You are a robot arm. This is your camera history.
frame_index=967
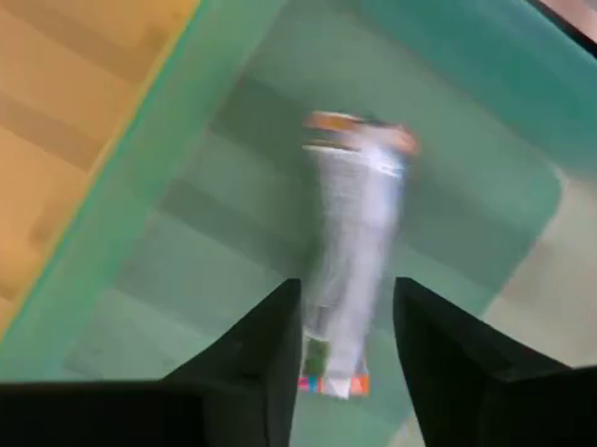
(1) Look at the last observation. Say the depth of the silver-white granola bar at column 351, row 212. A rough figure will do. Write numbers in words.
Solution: fifteen centimetres
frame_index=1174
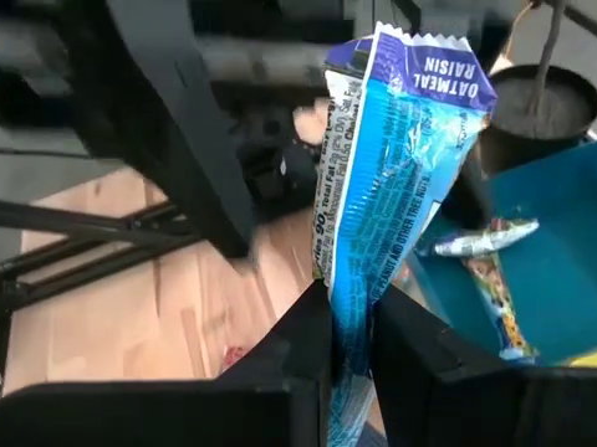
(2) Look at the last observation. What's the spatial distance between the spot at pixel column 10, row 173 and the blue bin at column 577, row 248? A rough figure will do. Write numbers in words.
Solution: two hundred forty centimetres
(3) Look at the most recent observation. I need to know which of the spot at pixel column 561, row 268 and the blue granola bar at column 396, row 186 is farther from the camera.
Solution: the spot at pixel column 561, row 268
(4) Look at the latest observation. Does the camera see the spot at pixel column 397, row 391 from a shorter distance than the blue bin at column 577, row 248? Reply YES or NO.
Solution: YES
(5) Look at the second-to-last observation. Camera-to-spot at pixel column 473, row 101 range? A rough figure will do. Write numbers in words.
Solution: nineteen centimetres
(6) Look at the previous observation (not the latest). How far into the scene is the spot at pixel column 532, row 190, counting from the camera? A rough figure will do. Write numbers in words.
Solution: twenty centimetres
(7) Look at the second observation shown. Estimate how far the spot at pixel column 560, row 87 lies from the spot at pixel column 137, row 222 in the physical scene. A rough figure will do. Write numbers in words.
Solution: forty-nine centimetres
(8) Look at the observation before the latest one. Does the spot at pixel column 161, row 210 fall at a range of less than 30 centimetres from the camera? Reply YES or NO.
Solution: YES
